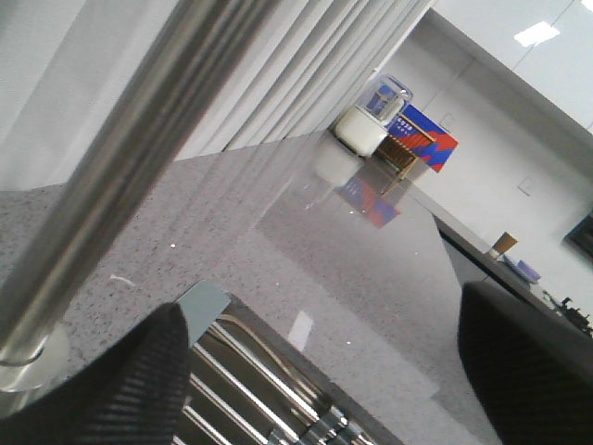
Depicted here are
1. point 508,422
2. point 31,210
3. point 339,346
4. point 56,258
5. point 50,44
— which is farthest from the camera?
point 339,346

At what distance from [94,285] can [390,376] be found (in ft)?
1.21

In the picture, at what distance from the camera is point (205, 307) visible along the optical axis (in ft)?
1.36

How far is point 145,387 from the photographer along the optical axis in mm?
76

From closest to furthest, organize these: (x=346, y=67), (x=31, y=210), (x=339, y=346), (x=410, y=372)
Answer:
(x=31, y=210), (x=339, y=346), (x=410, y=372), (x=346, y=67)

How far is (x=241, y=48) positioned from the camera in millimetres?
131

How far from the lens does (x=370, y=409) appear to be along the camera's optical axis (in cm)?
46.4

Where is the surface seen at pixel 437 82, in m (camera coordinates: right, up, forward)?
(0.850, 0.679, 2.569)

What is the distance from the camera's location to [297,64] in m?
0.80

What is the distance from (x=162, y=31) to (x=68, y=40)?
9.00 inches

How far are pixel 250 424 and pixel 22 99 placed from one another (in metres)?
0.32

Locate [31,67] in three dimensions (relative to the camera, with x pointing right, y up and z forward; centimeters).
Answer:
(-15.6, 8.3, 27.9)

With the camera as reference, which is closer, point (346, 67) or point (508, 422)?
point (508, 422)

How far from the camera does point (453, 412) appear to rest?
586 mm

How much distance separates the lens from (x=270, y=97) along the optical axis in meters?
0.81

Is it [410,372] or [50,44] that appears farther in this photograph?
[410,372]

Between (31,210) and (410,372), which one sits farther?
(410,372)

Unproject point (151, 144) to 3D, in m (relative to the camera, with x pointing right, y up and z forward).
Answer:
(-0.041, 0.018, 0.138)

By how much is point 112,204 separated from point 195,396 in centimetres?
28.7

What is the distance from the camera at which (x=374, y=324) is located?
64.7 cm

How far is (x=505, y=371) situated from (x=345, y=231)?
2.793 ft

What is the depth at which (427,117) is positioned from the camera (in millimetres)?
2545

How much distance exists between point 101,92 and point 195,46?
0.920 feet
